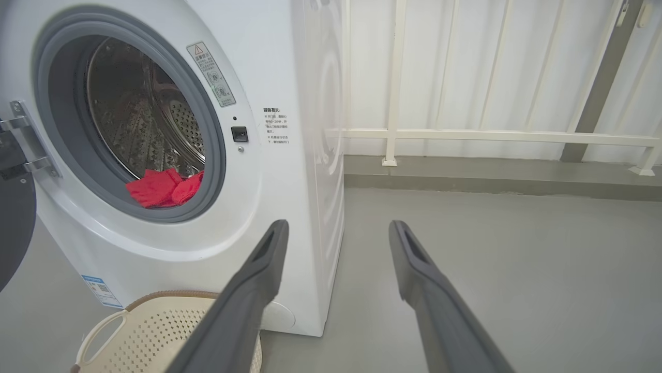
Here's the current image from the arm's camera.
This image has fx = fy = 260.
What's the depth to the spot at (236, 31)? It's roughly 27.1 cm from the lens.
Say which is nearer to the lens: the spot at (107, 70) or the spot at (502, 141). The spot at (107, 70), it seems.
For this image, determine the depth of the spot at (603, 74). The camera is 88.9 cm from the spot at (603, 74).
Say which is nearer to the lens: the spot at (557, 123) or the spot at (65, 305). It looks like the spot at (65, 305) is nearer.
